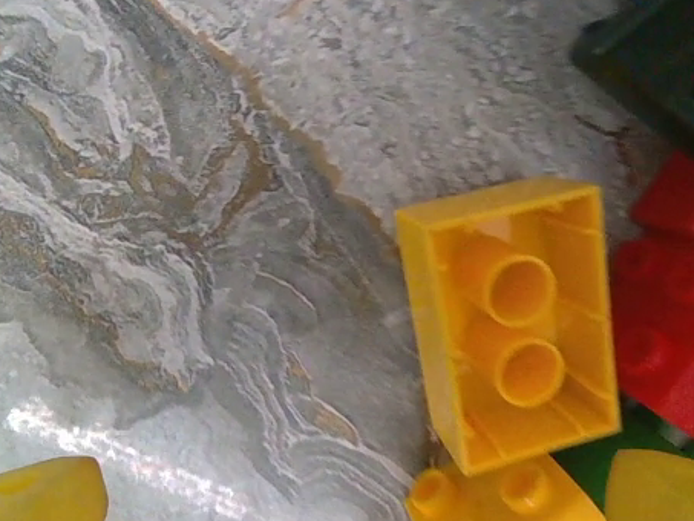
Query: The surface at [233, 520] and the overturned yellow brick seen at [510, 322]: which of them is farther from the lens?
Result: the surface at [233, 520]
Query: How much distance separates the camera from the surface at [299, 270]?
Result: roughly 0.120 meters
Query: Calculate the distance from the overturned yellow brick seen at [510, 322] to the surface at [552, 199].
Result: roughly 0.023 meters
